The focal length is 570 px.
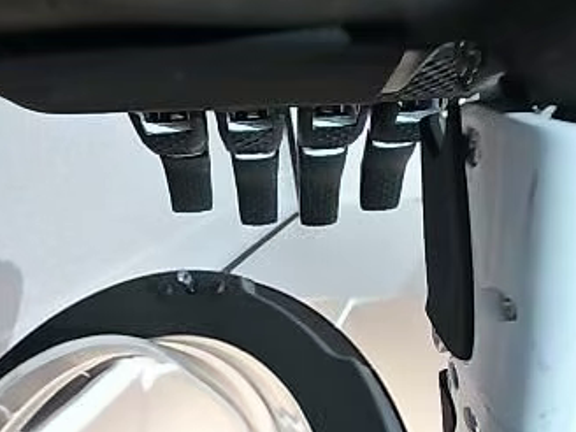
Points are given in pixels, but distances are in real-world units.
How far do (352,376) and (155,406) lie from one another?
0.426 feet

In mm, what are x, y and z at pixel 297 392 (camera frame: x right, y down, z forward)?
(7, 121, 377)

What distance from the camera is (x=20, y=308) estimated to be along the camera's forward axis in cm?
73.5

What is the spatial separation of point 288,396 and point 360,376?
5.0 cm

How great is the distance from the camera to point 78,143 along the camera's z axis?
0.839 meters

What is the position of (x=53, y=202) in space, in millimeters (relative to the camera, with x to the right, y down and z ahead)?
(-327, -17, 793)

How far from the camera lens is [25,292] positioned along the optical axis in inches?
29.33

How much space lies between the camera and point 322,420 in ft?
1.173

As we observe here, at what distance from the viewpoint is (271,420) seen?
1.136ft

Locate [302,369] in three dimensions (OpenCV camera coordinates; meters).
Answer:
(0.010, 0.108, 0.388)

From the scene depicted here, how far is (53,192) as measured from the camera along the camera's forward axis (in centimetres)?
79.4

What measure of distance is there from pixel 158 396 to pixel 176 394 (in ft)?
0.039

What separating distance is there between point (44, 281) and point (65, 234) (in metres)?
0.076

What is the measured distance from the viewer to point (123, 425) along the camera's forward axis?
34.9 centimetres

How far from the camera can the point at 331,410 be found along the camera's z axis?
1.183 feet

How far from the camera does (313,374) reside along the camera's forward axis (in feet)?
1.254
